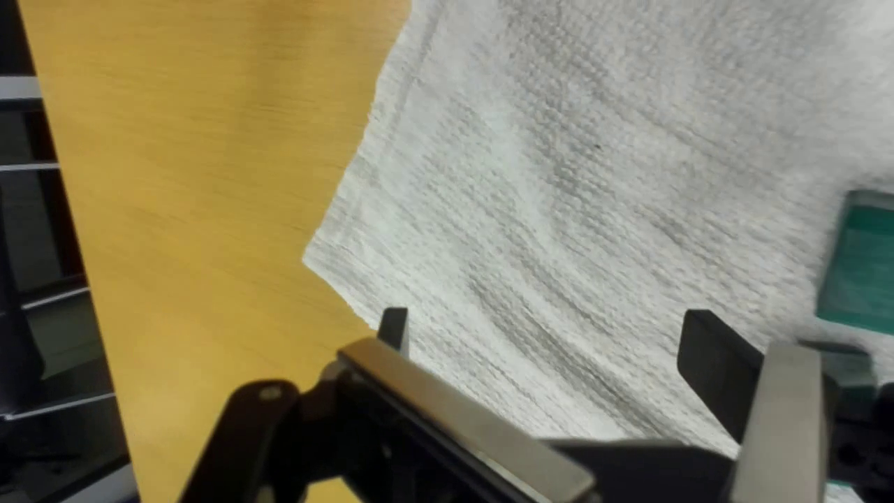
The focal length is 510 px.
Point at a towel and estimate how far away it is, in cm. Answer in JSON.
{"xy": [619, 149], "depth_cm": 21.4}
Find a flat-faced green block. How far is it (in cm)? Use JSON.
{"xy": [855, 301], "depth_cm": 17.6}
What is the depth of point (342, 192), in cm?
31.5
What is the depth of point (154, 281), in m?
0.505
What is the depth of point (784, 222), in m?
0.185
